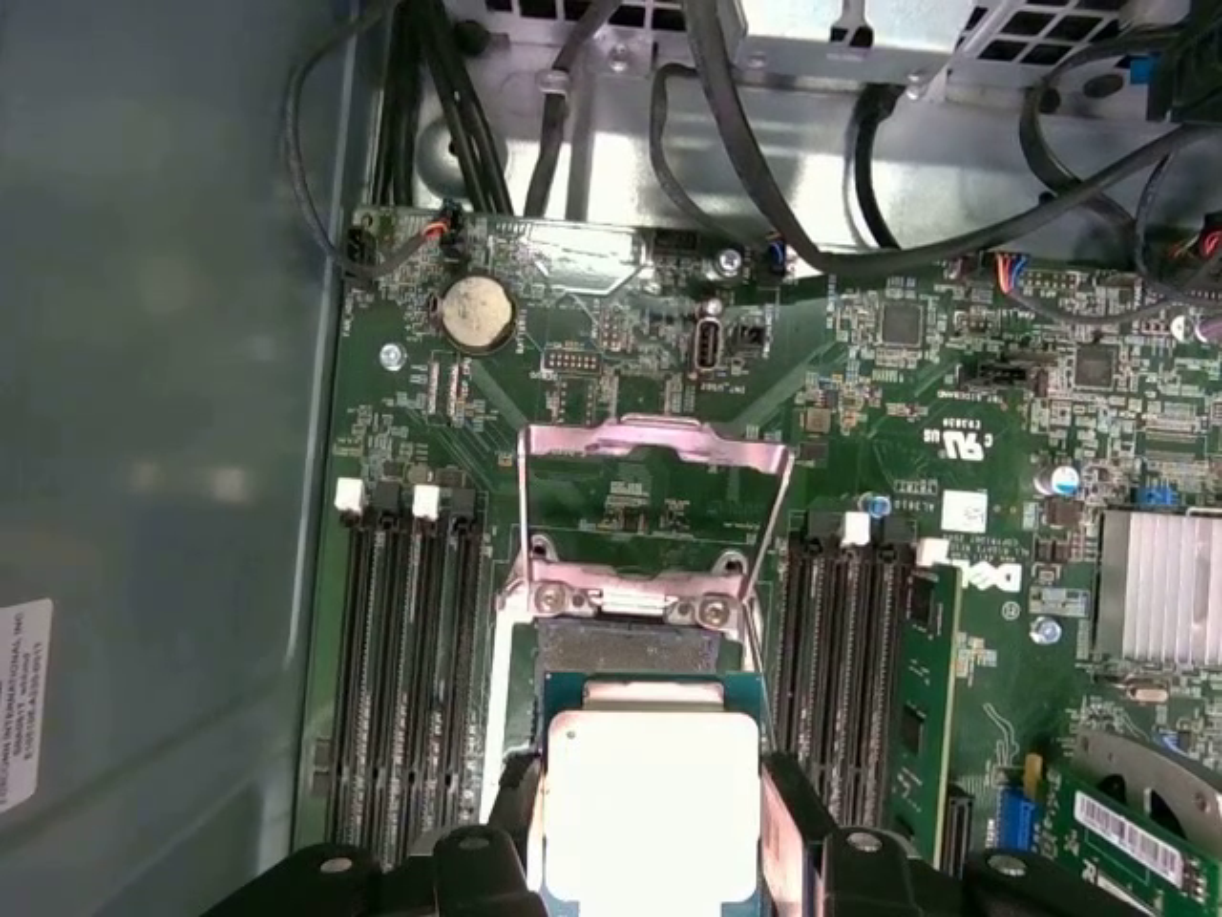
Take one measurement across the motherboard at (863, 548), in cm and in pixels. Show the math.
Real size ≈ 25.1 cm
Edge pixels: (321, 537), (1207, 555)
Apparent size = √((1207 - 321)² + (555 - 537)²) = 886 px
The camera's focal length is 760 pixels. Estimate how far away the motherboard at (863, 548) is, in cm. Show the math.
Distance = focal length · real size / apparent size = 760 · 25.1 / 886 = 21.5 cm
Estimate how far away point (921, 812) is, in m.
0.193
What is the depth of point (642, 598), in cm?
21.0
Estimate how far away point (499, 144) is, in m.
0.238
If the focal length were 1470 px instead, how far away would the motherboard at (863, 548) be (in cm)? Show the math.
Distance = focal length · real size / apparent size = 1470 · 25.1 / 886 = 41.6 cm
